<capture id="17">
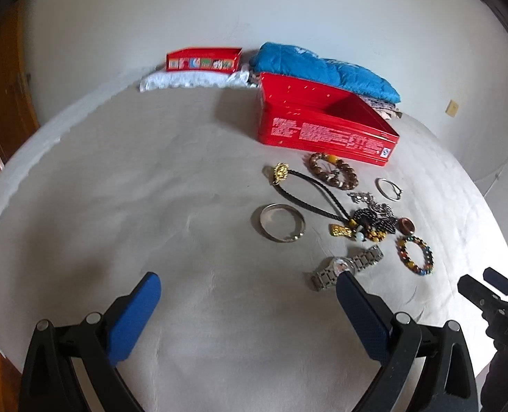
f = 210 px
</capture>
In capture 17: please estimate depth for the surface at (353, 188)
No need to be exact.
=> Estimated at 277 millimeters.
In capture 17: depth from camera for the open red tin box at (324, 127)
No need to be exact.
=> It's roughly 299 millimeters from the lens.
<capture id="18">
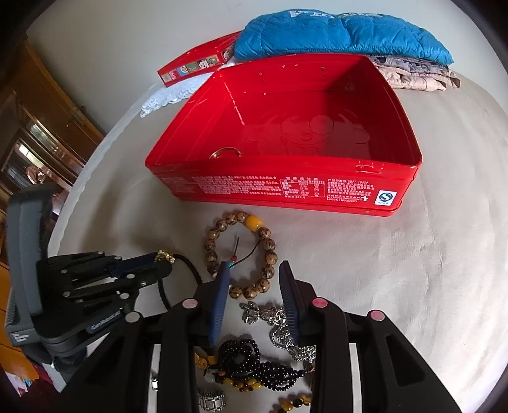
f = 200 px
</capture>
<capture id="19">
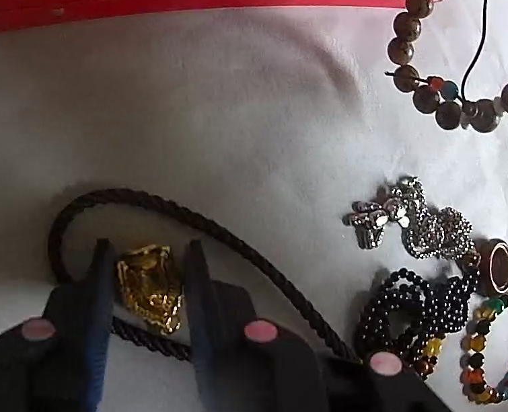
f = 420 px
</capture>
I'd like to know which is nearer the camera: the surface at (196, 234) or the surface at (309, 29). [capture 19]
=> It's the surface at (196, 234).
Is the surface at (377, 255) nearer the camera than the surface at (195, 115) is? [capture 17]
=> yes
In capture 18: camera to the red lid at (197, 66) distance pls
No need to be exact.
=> The camera is 392 millimeters from the red lid at (197, 66).
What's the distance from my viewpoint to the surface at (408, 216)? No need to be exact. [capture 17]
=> It's about 267 millimeters away.
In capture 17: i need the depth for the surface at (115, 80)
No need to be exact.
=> It's roughly 614 millimeters from the lens.
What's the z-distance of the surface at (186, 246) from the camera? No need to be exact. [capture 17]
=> About 195 millimeters from the camera.
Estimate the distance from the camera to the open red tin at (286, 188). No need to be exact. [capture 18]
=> Estimated at 152 millimeters.
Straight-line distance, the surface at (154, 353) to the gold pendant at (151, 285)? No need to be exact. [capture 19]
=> It comes to 23 millimeters.
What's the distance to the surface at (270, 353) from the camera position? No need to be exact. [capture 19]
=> About 79 millimeters from the camera.
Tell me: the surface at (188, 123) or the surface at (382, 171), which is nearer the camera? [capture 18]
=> The surface at (382, 171) is nearer.
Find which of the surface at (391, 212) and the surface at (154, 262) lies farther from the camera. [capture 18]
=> I'd go with the surface at (154, 262).
